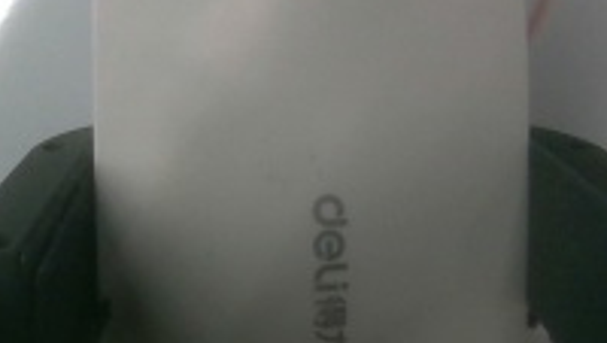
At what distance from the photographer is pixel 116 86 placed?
0.276 feet

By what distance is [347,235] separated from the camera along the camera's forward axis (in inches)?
3.49

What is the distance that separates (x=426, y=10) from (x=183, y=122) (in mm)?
36

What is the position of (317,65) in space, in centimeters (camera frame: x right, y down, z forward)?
(0.2, -1.4, 8.7)

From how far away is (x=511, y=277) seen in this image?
0.308 feet

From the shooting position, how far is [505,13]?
0.091 m

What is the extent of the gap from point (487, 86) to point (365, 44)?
1.8 centimetres

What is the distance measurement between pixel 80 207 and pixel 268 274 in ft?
0.085

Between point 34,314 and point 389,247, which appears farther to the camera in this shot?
point 389,247

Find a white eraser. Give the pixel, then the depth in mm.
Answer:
[308,144], 87 mm

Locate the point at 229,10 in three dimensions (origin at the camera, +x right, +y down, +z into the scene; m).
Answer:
(-0.010, -0.021, 0.085)

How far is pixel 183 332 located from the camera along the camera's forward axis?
8.7 cm

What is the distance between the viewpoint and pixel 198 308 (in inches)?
3.43

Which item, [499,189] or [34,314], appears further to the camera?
[499,189]

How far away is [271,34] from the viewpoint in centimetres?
8.6

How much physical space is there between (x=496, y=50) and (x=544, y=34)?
42 mm

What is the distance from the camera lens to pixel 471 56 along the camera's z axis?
3.55 inches

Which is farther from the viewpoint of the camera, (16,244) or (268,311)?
(268,311)
